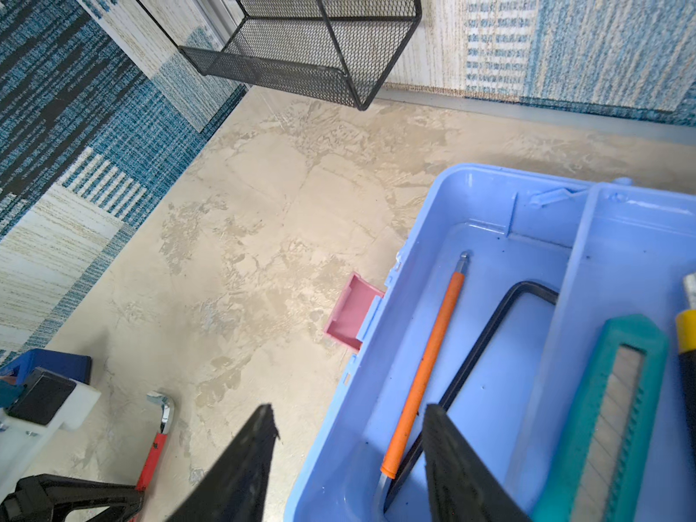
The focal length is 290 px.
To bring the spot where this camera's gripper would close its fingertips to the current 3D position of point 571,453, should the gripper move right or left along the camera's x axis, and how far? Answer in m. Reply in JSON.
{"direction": "right", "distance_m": 0.103}

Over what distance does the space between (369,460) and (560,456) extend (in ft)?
0.45

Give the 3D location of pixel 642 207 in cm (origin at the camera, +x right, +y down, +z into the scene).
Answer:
(15.8, -2.7, 15.8)

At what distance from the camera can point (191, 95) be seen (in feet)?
1.79

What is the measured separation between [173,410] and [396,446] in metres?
0.25

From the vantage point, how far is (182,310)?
1.240 ft

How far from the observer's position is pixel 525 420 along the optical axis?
0.14m

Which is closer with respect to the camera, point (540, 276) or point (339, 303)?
point (339, 303)

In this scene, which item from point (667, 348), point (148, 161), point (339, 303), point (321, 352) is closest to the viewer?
point (667, 348)

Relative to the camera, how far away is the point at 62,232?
474mm

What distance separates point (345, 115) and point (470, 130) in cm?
17.8

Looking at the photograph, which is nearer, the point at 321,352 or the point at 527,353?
the point at 527,353

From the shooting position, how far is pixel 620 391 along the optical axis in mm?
138

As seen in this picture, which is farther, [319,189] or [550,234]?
[319,189]

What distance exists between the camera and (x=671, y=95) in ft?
0.86

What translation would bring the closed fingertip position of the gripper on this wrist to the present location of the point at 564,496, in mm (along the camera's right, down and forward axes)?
(96, 47, 35)

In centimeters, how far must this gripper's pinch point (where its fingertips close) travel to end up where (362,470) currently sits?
17.0

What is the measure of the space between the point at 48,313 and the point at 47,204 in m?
0.18

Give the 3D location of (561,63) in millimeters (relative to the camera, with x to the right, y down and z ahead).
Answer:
(213, -185, 290)

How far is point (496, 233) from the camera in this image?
0.27 meters

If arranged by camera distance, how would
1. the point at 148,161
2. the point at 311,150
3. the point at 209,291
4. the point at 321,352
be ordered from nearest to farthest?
the point at 321,352 < the point at 209,291 < the point at 311,150 < the point at 148,161

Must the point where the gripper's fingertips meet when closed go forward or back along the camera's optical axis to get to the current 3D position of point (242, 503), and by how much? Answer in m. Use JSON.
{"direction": "back", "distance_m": 0.025}

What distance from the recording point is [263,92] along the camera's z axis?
52.8 centimetres

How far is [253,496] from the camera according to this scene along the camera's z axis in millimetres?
80

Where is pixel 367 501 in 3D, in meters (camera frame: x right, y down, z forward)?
(0.014, 0.167, 0.221)

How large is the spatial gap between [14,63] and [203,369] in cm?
44.8

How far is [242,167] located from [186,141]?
20.2 cm
